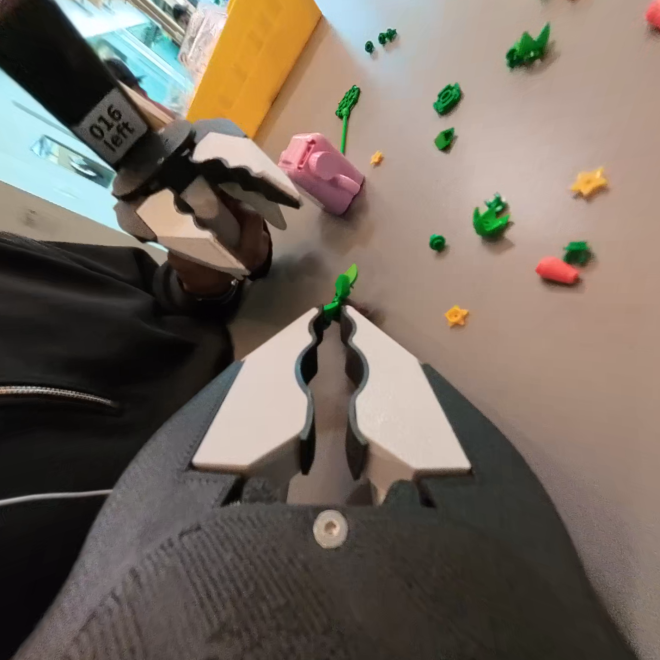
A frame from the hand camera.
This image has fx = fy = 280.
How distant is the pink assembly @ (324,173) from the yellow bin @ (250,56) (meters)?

I'd say 0.414 meters.

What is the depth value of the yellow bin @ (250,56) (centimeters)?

Depth: 43.5 centimeters.

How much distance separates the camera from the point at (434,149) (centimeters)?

The camera is 17.1 centimeters from the point at (434,149).

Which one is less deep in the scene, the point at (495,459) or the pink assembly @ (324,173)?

The closer one is the point at (495,459).

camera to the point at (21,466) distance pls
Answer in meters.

About 0.178 meters.

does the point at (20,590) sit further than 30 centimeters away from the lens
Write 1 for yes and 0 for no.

0

